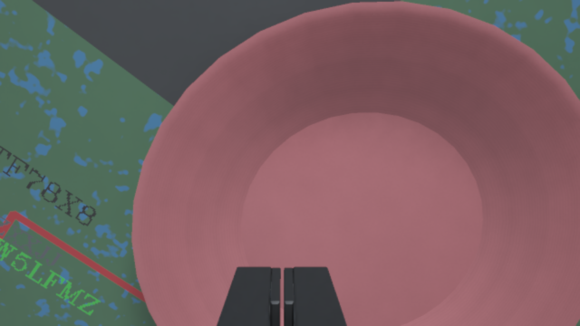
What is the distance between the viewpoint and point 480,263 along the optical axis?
17.9 cm

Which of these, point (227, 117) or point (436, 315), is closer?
point (227, 117)

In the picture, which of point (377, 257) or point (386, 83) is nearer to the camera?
point (386, 83)

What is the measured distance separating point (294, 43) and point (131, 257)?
0.118 m

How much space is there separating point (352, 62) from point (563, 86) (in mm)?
71

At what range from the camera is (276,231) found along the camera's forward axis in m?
0.177

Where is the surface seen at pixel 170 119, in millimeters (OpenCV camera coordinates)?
(-41, -15, 144)

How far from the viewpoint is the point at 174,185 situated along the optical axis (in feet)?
0.513

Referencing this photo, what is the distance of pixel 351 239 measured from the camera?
0.178 m

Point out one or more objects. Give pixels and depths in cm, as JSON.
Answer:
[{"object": "plate", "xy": [370, 173], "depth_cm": 16.9}]

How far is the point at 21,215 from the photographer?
0.590 ft

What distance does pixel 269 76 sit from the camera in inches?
5.76

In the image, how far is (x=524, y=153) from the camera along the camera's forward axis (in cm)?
15.8

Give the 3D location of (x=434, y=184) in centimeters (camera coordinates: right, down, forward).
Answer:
(5.9, 0.9, 17.1)

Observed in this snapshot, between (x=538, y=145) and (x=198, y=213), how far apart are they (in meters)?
0.131

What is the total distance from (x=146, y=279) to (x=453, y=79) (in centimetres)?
13.7

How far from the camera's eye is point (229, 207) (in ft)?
0.562
